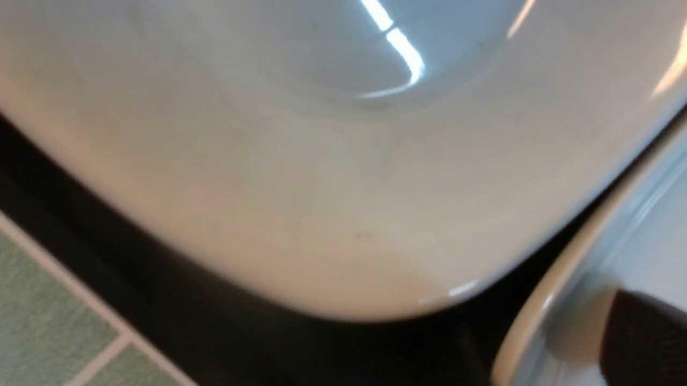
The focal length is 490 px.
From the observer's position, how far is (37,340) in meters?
0.11

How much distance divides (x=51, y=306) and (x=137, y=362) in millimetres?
23

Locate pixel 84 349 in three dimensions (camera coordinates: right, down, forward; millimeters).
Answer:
(-62, 34, 113)

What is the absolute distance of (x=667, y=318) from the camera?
88 mm

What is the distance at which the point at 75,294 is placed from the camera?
110mm

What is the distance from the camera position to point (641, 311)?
0.10 m

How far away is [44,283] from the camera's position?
0.11 metres

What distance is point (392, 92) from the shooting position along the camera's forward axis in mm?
103

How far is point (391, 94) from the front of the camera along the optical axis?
4.06 inches

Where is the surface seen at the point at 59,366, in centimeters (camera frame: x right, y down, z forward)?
(-6.8, 3.8, 11.3)

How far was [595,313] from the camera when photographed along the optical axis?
0.349ft

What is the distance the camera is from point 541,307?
0.296 feet

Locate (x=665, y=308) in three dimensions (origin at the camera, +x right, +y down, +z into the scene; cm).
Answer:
(5.8, 2.0, 9.1)
